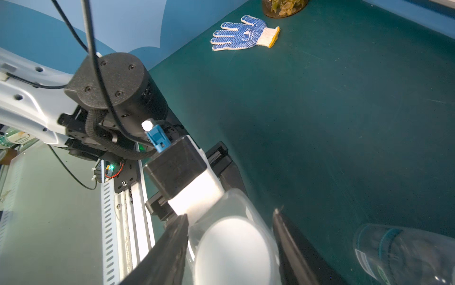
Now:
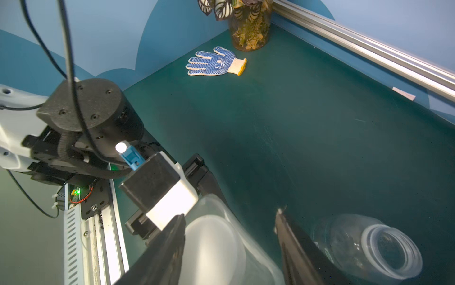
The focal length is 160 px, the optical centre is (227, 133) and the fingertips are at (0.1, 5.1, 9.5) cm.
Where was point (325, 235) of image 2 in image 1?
[380, 250]
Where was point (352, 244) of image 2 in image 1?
[431, 275]
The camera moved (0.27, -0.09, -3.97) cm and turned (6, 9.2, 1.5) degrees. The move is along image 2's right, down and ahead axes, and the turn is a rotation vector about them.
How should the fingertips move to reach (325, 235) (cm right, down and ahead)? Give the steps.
Same point in image 1: (380, 250)
Lens distortion: small
Corrected for the turn = (380, 250) rotated by (-6, -9.2, -1.5) degrees = (349, 256)
Parallax in x = 349 - 325 = 24 px
Pixels from centre = 349 - 227 = 122 px
Depth = (focal length * move right - pixels from centre * move ahead) / parallax = (160 * 0.27 - 122 * (-3.97)) / 24 = (43.2 - (-484.34)) / 24 = 527.54 / 24 = 22.0 cm
Right of the camera ~ 13.5 cm
Down from the camera ~ 13.2 cm
From the fingertips = (right, down, depth) - fingertips = (13.5, 13.2, 22.0) - (0.1, 5.1, 9.5) = (13.4, 8.1, 12.5) cm
Would closing now pinch that exact spot? no
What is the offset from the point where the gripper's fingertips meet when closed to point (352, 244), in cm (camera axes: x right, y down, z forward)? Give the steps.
Same point in image 1: (431, 275)
Lens distortion: small
Corrected for the turn = (431, 275) rotated by (-6, -9.2, -1.5) degrees = (392, 274)
Parallax in x = 392 - 352 = 40 px
Pixels from centre = 392 - 227 = 165 px
Depth = (focal length * move right - pixels from centre * move ahead) / parallax = (160 * 0.27 - 165 * (-3.97)) / 40 = (43.2 - (-655.05)) / 40 = 698.25 / 40 = 17.5 cm
Right of the camera ~ 13.7 cm
Down from the camera ~ 11.4 cm
From the fingertips = (right, down, depth) - fingertips = (13.7, 11.4, 17.5) - (0.1, 5.1, 9.5) = (13.6, 6.3, 8.0) cm
Would closing now pinch that exact spot? no
